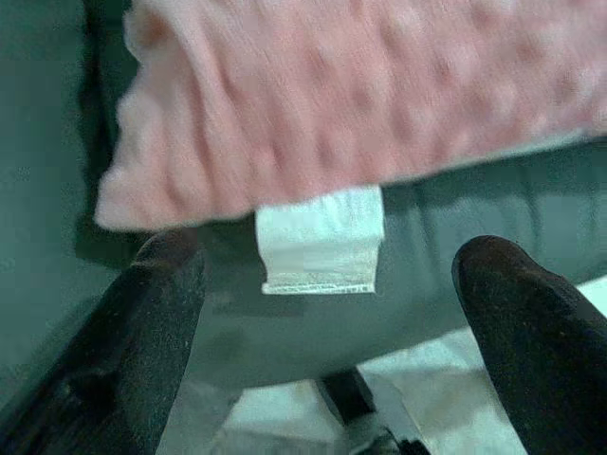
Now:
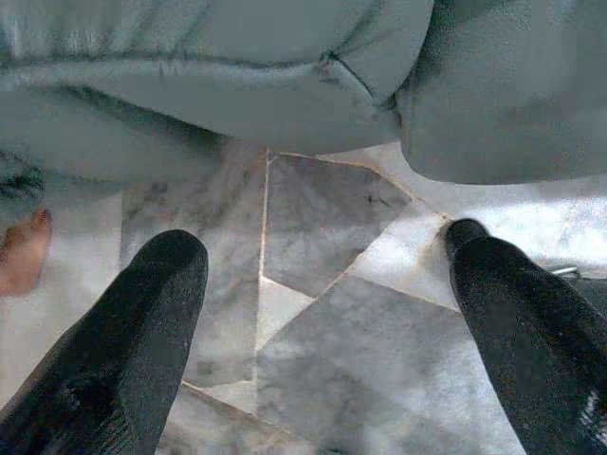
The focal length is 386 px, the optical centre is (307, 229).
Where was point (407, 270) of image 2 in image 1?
[274, 413]
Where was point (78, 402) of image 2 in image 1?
on the gripper
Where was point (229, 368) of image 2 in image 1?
out of view
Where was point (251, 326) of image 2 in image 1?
out of view
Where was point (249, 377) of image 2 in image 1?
out of view
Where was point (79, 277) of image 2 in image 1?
out of view
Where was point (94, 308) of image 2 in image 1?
on the gripper
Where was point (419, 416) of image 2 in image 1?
out of view
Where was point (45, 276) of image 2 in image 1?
out of view
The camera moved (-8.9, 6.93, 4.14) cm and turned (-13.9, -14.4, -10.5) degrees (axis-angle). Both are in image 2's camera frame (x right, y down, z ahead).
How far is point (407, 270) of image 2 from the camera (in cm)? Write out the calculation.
Same point in image 1: (274, 413)
Lens distortion: small
Without the rotation = (274, 413) rotated by (13.9, 14.4, 10.5) degrees = (348, 309)
Disparity in x = 348 - 407 = -59 px
Pixels from centre = 348 - 307 = 41 px
Depth = (focal length · move right - pixels from centre · move ahead) / disparity = (386 · (-8.9) - 41 · 4.14) / (-59) = (-3435.4 - 169.74) / (-59) = -3605.14 / (-59) = 61.1 cm
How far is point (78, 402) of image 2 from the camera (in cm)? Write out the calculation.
Same point in image 1: it moves with the camera, so can't triangulate
Depth by eye ≈ 5.4 cm
